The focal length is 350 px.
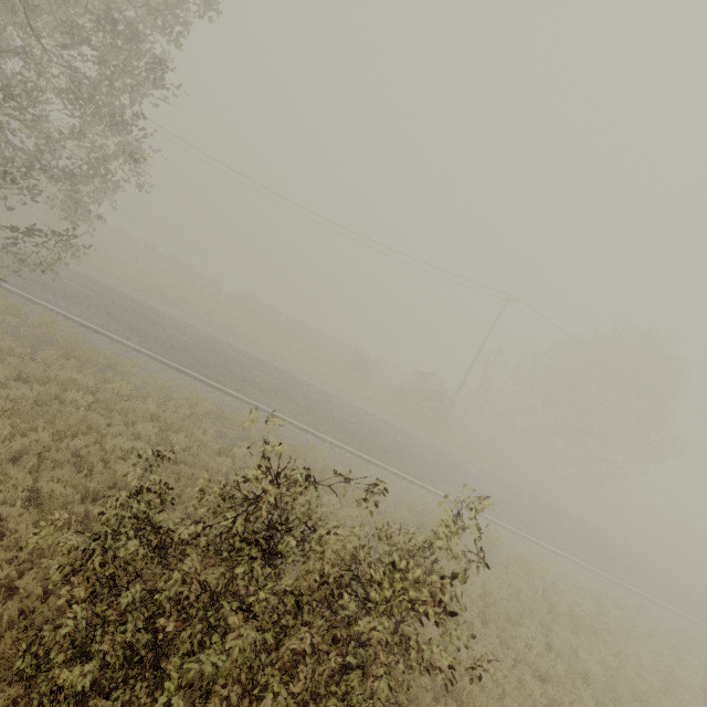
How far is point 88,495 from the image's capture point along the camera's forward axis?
8.10 meters

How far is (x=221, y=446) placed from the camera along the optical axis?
40.4ft

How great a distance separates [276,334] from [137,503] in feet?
88.4

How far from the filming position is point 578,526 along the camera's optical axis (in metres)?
21.7

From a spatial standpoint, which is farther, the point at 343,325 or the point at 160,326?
the point at 343,325

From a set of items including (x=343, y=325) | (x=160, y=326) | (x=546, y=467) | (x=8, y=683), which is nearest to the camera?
(x=8, y=683)

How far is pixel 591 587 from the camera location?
15453mm

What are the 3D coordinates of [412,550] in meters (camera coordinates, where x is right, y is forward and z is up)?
(0.76, 4.54, -2.53)

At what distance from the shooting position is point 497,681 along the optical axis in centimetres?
858

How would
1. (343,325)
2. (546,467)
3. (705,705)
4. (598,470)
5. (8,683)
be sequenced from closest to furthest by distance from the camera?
(8,683)
(705,705)
(598,470)
(546,467)
(343,325)

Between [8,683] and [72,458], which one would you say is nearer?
[8,683]

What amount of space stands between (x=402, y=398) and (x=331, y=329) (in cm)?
3074

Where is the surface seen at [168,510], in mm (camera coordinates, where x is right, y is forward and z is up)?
(-4486, 8570, -3816)

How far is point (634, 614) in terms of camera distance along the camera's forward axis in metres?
14.4

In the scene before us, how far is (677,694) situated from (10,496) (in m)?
19.0

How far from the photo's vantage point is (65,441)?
29.1 ft

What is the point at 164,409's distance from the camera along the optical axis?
39.7 ft

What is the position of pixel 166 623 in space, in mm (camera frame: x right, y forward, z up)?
(-2452, 4629, -3537)

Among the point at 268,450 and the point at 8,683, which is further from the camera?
the point at 8,683

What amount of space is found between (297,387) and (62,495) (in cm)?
1378

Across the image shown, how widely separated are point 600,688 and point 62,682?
12.7 metres
